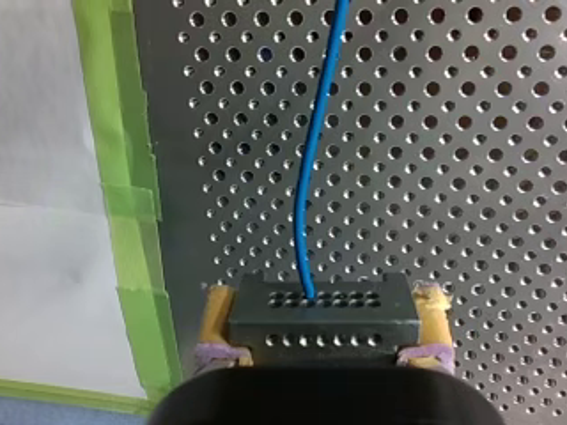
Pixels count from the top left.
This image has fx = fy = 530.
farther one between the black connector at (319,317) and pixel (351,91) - pixel (351,91)
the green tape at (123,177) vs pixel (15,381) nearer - the green tape at (123,177)
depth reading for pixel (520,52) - 29.0 centimeters
